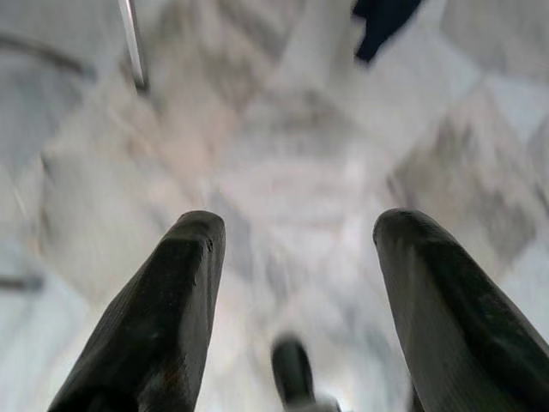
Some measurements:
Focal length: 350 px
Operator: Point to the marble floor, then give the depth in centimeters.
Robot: [283, 155], 74 centimetres
